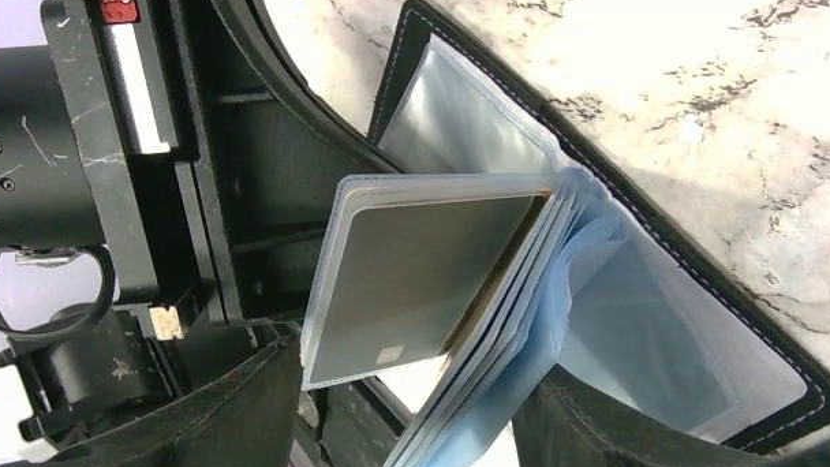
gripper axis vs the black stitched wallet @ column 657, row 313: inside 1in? no
